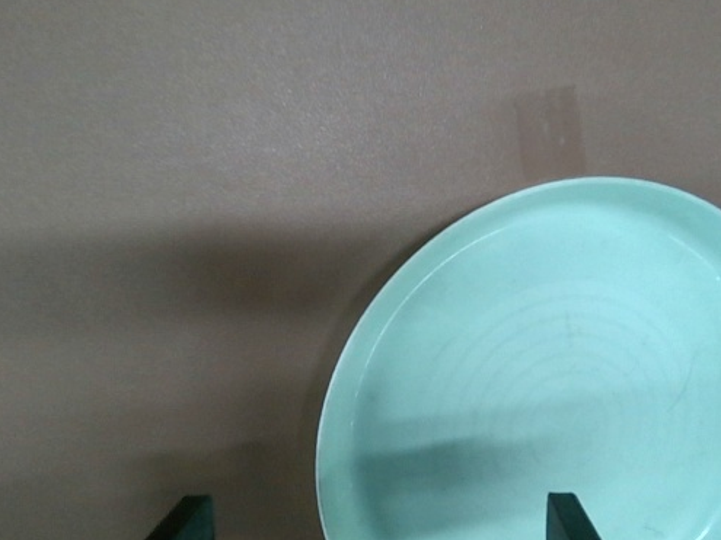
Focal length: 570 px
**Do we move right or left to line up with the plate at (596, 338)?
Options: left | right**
right

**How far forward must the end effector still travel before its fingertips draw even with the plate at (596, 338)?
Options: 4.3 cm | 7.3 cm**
4.3 cm

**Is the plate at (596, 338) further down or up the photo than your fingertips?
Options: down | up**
up

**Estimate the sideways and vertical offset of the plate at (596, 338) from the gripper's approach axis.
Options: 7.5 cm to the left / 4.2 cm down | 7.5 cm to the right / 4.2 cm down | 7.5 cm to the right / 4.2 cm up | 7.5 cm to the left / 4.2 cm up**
7.5 cm to the right / 4.2 cm up

